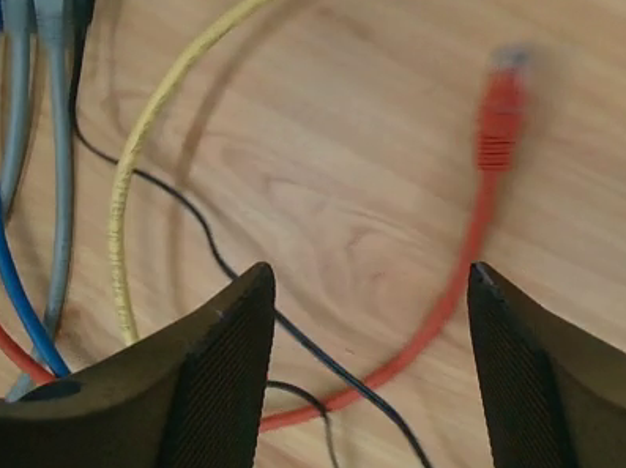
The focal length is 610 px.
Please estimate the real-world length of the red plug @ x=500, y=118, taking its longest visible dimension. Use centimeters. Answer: ~4.7cm
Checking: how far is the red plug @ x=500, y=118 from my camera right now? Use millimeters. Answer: ~205mm
